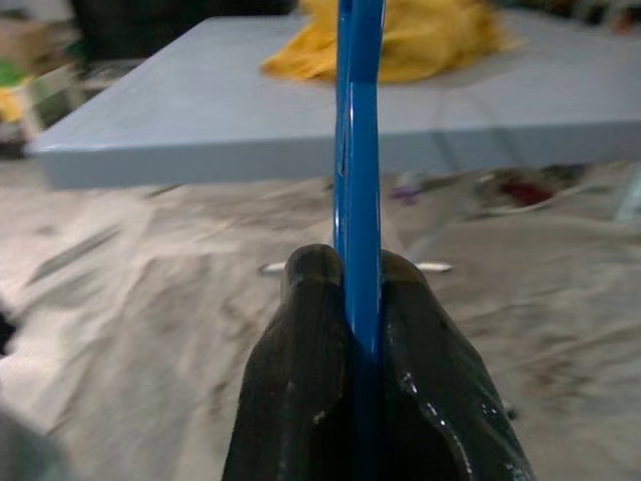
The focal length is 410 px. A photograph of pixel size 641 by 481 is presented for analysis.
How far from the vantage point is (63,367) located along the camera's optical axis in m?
1.008

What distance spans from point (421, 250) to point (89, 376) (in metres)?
0.858

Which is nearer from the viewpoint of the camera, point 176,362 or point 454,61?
point 454,61

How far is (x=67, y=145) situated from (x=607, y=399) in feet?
3.602

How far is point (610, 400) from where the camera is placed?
2.945 ft

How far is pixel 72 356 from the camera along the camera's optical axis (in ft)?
3.385

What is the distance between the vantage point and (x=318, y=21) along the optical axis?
1.517 ft

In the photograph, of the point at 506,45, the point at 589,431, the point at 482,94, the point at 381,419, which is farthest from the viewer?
the point at 589,431

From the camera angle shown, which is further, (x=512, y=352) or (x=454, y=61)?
(x=512, y=352)

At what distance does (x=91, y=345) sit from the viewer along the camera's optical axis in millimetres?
1058

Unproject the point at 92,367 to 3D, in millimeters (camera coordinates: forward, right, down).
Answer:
(1003, -575, 321)

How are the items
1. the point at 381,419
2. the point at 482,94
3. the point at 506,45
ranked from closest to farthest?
1. the point at 381,419
2. the point at 482,94
3. the point at 506,45

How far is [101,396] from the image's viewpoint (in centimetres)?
93.6

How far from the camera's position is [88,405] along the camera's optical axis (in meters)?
0.920

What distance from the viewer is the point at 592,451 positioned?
820 mm

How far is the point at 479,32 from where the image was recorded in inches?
20.55

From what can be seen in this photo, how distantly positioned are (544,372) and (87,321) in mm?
1188

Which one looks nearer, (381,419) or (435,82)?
(381,419)

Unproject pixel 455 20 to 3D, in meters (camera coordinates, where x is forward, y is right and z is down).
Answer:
(0.457, 0.145, -0.243)

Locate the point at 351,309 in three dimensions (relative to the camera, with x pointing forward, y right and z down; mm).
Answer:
(68, 4, 12)

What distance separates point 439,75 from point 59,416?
102.3 cm

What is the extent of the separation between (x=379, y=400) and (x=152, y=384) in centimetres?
103.1

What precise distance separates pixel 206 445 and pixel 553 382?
778 millimetres
